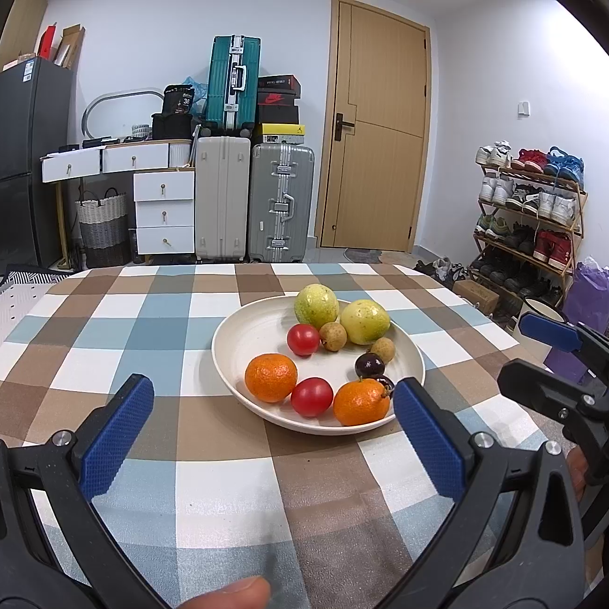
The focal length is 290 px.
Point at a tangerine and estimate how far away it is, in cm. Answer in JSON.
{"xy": [271, 375], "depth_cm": 24.9}
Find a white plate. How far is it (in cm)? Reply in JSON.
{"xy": [253, 330], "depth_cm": 36.4}
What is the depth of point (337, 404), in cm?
23.3
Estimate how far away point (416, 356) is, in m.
0.297
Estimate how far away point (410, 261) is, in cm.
247.9
